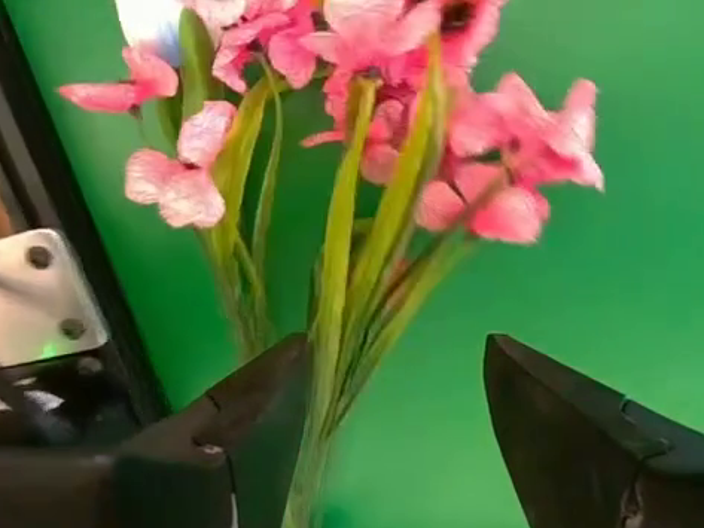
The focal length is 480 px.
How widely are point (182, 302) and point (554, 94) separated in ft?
0.52

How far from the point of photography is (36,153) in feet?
0.54

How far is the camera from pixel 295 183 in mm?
173

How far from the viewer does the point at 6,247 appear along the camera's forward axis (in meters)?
0.17

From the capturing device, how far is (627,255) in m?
0.18

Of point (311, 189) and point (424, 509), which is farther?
point (424, 509)

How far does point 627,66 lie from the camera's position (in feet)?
0.52

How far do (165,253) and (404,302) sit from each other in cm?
9.5

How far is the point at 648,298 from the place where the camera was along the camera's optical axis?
18.2 cm

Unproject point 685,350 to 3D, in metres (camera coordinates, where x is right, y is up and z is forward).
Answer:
(0.128, -0.033, 0.188)

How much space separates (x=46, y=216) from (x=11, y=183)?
0.64 inches

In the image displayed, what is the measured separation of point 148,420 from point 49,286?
13.9 centimetres

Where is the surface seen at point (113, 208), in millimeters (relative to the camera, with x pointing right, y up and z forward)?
(-92, 21, 182)

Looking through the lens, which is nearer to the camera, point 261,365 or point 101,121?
point 261,365

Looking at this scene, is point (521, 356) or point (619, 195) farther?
point (619, 195)

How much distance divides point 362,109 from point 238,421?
3.85 inches

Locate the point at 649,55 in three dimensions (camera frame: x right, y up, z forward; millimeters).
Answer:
(94, 66, 155)

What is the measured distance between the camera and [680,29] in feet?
0.50

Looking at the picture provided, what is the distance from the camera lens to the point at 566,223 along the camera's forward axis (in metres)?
0.17

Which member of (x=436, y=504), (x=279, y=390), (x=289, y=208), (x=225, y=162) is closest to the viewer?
(x=279, y=390)

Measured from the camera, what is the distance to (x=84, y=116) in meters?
0.17

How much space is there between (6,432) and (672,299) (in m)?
0.24

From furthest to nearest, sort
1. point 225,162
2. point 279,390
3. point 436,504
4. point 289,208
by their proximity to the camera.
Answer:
1. point 436,504
2. point 289,208
3. point 225,162
4. point 279,390
